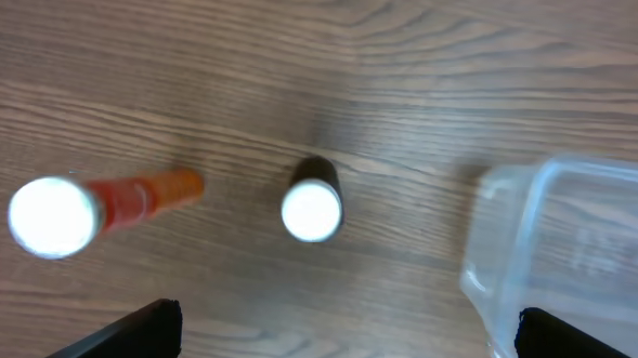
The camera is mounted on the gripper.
<question>Is the white cap @ x=311, y=204 positioned less than 0.063 meters from the arm's fingertips? (yes/no)</question>
<answer>No.</answer>
<question>How distant is the container @ x=578, y=253 from the gripper fingertips?</question>
<answer>Roughly 0.280 meters.</answer>
